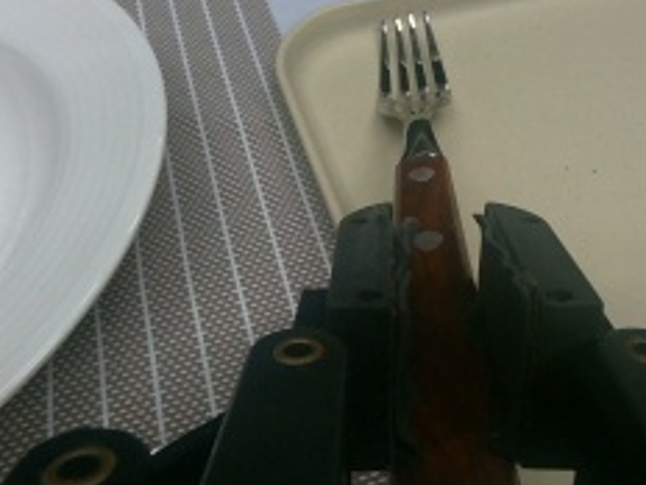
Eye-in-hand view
[request] Which of these is closer to the viewer: the surface at (619, 62) or the surface at (246, 255)?
[reply] surface at (246, 255)
[request] How far is it from the surface at (310, 37) over to the surface at (299, 4) (centimetres)? Number only.
[reply] 3.9
[request] how far away is the surface at (218, 124) from the camera in this shot
(in centimetres) Number only.
[reply] 20.9
[request] how much further back is the surface at (310, 37) compared to the surface at (547, 372)
(in centimetres) Number only.
[reply] 14.5
[request] Say how far the surface at (419, 34) is from the surface at (218, 124). (in centimetres) Number only.
[reply] 7.6
[request] 40cm — is the surface at (419, 34) closer than that to the camera? Return a boolean.
[reply] True
[request] Depth to the surface at (299, 4), please. (in centimetres) Number only.
[reply] 25.0
[request] If you measured straight from the surface at (246, 255) to the surface at (547, 372) with a ruler, what would you get (centimetres)? Number only.
[reply] 11.4
